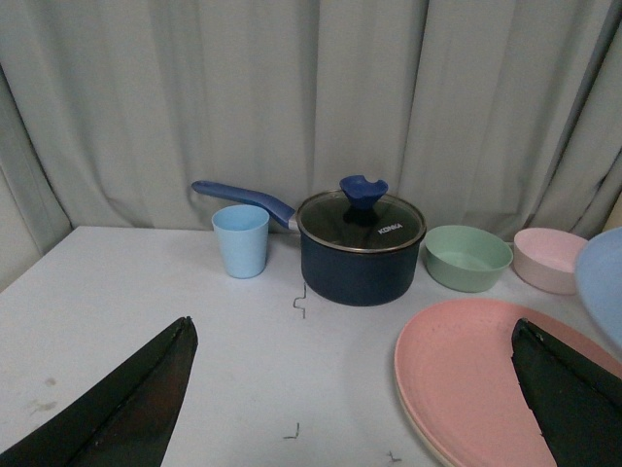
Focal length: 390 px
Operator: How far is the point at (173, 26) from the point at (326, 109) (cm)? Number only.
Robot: 21.2
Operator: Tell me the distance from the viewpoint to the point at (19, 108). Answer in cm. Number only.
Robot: 52.7
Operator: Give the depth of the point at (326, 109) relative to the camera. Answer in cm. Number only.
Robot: 51.5
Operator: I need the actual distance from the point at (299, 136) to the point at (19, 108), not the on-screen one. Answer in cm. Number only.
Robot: 38.6
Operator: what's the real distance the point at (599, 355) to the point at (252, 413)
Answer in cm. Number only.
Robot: 36.3
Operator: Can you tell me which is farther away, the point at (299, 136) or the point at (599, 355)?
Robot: point at (299, 136)
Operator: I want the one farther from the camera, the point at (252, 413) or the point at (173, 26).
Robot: point at (173, 26)
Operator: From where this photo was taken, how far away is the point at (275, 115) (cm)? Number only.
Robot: 52.5
